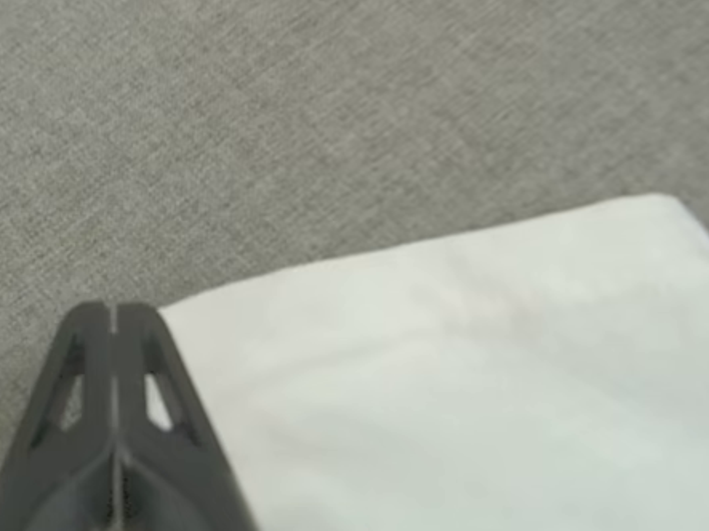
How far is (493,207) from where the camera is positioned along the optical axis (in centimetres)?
16.5

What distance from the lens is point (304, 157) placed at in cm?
15.8

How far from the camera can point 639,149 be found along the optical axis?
17.8 centimetres

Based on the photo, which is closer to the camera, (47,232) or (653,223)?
(47,232)

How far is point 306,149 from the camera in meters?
0.158

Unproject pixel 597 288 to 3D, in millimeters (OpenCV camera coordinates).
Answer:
(44, 4, 166)

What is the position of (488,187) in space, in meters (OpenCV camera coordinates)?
(0.025, -0.015, 0.166)

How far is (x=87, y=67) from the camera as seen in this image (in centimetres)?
15.3

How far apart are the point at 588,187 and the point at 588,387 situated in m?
0.040

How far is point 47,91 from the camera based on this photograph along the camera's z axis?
149 mm

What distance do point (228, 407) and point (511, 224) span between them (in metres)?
0.066

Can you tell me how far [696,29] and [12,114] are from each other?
0.483 ft

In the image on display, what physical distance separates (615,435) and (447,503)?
3.3 centimetres

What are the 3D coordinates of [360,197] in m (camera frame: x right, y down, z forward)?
(0.001, -0.013, 0.158)

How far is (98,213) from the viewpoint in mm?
143

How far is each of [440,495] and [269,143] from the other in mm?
73

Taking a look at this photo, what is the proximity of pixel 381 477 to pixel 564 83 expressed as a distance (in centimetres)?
9.0

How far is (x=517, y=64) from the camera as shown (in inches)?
6.96

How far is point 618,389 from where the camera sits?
16.1 cm
